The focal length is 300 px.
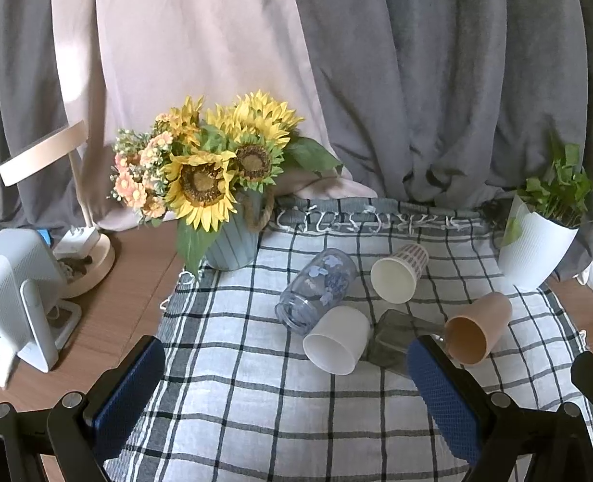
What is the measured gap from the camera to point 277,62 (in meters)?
0.408

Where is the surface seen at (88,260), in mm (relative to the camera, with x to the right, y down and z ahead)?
(-397, 34, 463)

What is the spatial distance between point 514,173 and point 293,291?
1.754ft

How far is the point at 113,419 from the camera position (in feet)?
0.195

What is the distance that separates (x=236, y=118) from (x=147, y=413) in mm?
384

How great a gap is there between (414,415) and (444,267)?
0.282 m

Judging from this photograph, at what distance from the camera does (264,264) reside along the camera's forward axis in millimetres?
496

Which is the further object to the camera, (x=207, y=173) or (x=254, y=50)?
(x=254, y=50)

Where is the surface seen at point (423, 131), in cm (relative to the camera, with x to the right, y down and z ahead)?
(22.9, -19.7, 47.1)

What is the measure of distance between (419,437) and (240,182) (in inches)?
13.86

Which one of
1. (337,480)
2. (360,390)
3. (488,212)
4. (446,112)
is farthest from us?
(488,212)

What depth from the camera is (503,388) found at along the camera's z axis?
286 mm

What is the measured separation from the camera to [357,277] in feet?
1.535

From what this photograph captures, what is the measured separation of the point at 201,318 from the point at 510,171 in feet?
2.174

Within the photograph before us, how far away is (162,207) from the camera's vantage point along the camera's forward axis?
0.321 meters

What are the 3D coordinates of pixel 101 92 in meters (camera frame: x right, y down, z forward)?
(-0.402, -0.318, 0.463)

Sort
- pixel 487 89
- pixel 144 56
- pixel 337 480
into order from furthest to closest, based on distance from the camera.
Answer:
pixel 144 56 → pixel 487 89 → pixel 337 480

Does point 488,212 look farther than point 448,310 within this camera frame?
Yes

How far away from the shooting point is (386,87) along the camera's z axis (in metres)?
0.408

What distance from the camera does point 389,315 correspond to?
342 mm

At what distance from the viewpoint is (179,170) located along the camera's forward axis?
300 millimetres

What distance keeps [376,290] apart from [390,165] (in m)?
0.235

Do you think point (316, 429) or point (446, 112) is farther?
point (446, 112)
